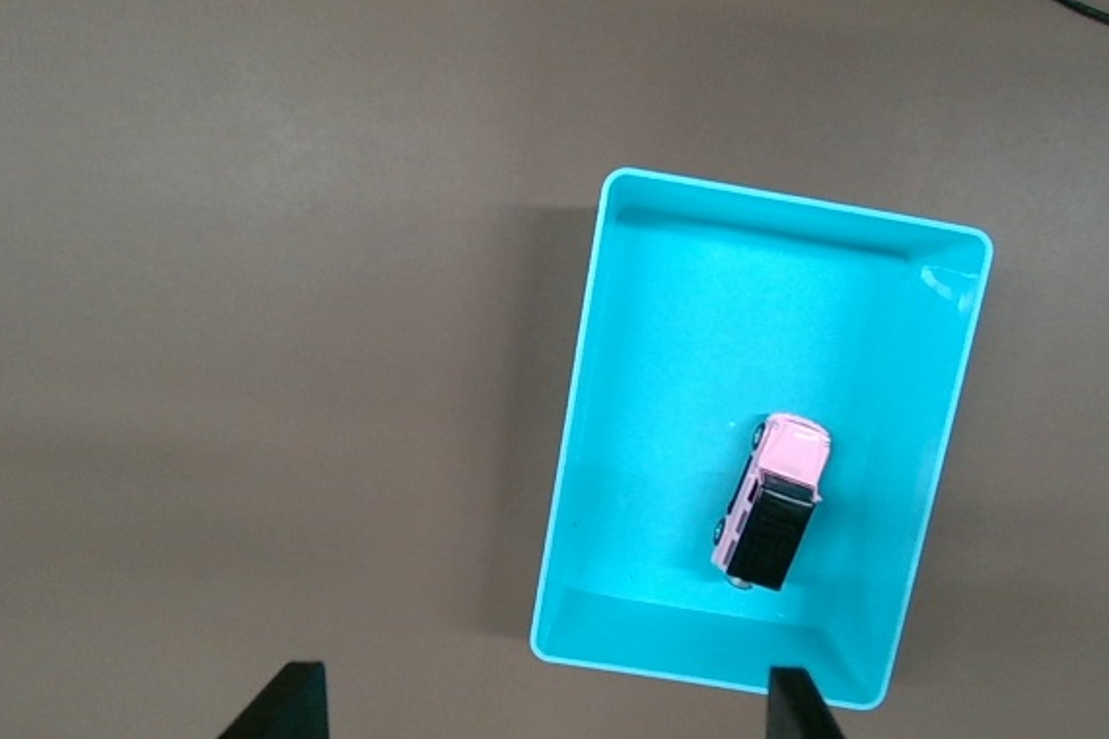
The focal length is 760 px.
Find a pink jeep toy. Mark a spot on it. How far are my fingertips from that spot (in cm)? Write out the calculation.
Where the fingertips would meet: at (554, 683), depth ≈ 16.4 cm
Pink jeep toy: at (757, 537), depth ≈ 53.2 cm
Forward = object depth − fingertip depth = 53.2 − 16.4 = 36.8 cm
Right of the fingertips ≈ 11.9 cm
Down from the fingertips ≈ 3.1 cm
Distance = √(forward² + right² + down²) = √(36.8² + 11.9² + 3.1²) = 38.8 cm
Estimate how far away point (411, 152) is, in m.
0.545
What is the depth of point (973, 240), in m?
0.453
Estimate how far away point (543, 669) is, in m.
0.607
